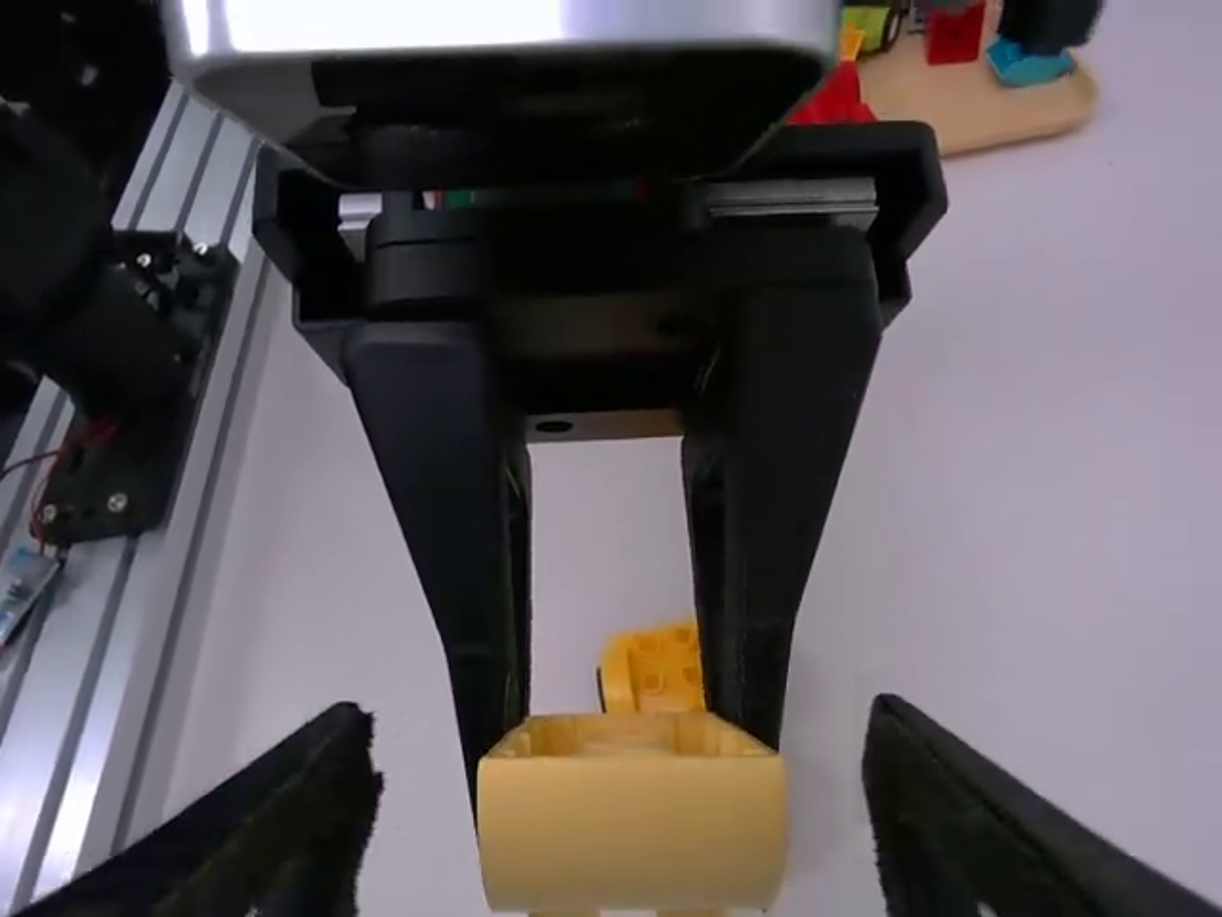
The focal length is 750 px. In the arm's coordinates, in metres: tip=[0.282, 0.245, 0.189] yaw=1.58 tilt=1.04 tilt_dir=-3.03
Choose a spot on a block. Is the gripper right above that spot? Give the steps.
Block: at (631, 828)
Where the gripper would land: (618, 741)
Error right in the picture ≈ 0.004 m
Error up in the picture ≈ -0.011 m
Picture right, in the arm's axes = (cos(yaw), sin(yaw)) = (cos(1.58), sin(1.58)) = (-0.009, 1.000)
Picture up, in the arm's axes = (-sin(yaw), cos(yaw)) = (-1.000, -0.009)
Move = error right * picture right + error up * picture up = 0.004 * (-0.009, 1.000) + (-0.011) * (-1.000, -0.009) = (0.011, 0.004) m
New position = tip + move = (0.282, 0.245) + (0.011, 0.004) = (0.293, 0.249) m
Length of the move = sqrt(0.011^2 + 0.004^2) = 0.012 m
Lined up (within 0.02 m)? 0.012 < 0.02, so yes
